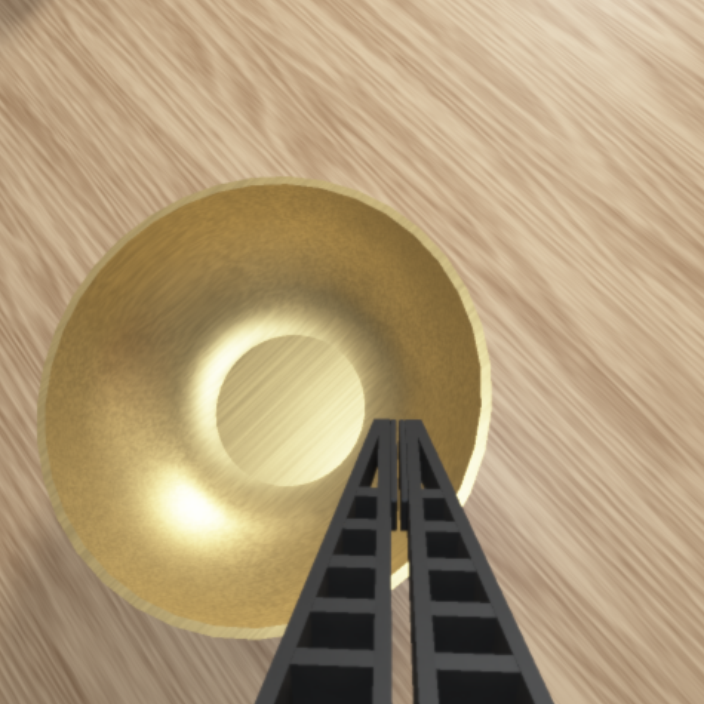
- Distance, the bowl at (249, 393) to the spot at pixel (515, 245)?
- Roughly 12 cm in a straight line.
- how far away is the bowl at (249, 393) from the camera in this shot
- I'd estimate 25 cm.
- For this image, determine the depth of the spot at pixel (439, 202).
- I'd say 26 cm.
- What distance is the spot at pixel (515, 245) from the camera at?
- Somewhere near 25 cm.
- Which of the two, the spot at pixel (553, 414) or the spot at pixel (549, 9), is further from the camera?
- Probably the spot at pixel (549, 9).
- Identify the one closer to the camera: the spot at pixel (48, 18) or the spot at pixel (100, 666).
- The closer one is the spot at pixel (100, 666).
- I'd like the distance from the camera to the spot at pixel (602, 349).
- Maybe 23 cm.
